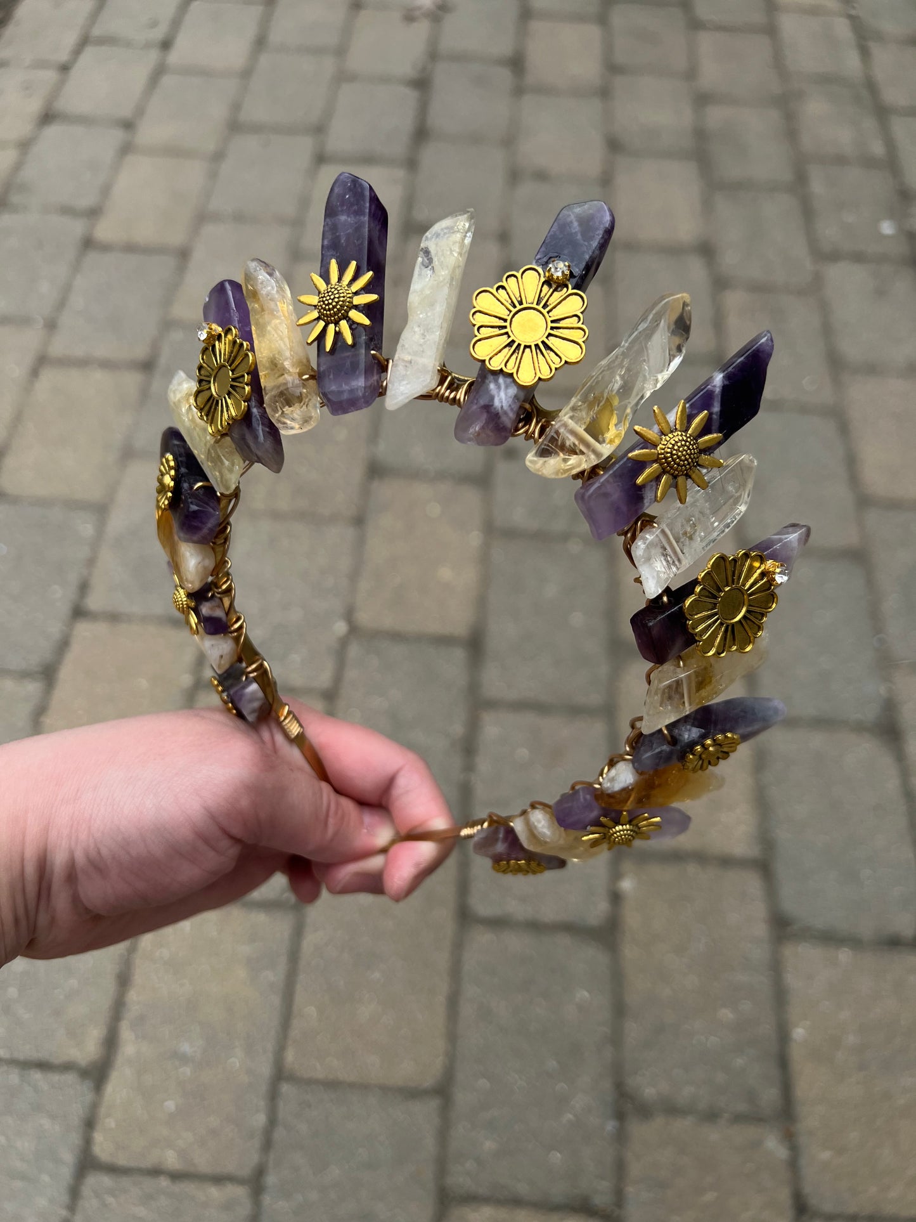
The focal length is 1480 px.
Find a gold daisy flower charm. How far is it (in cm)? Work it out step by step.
Position in the image: (528, 325)
Edge pixels: (474, 331), (582, 320)
Size in the image = sqrt((582 - 474)**2 + (331 - 320)**2) = 109 px
Actual size ~ 2.4 cm
Depth = focal length * actual size / size in the image = 1480 * 2.4 / 109 = 32.6 cm
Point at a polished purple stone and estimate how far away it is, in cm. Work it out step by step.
Position in the image: (501, 387)
Edge pixels: (471, 444), (599, 200)
Size in the image = sqrt((599 - 471)**2 + (444 - 200)**2) = 276 px
Actual size ~ 6.2 cm
Depth = focal length * actual size / size in the image = 1480 * 6.2 / 276 = 33.2 cm
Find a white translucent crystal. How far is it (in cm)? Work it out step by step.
Position in the image: (432, 308)
Edge pixels: (402, 406), (458, 213)
Size in the image = sqrt((458 - 402)**2 + (406 - 213)**2) = 201 px
Actual size ~ 4.7 cm
Depth = focal length * actual size / size in the image = 1480 * 4.7 / 201 = 34.6 cm
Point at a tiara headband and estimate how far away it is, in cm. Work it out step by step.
Position in the image: (494, 413)
Edge pixels: (225, 281), (782, 711)
Size in the image = sqrt((782 - 225)**2 + (711 - 281)**2) = 704 px
Actual size ~ 16.4 cm
Depth = focal length * actual size / size in the image = 1480 * 16.4 / 704 = 34.5 cm
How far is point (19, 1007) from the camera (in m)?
0.49
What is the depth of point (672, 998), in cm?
49.8
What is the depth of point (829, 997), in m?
0.50
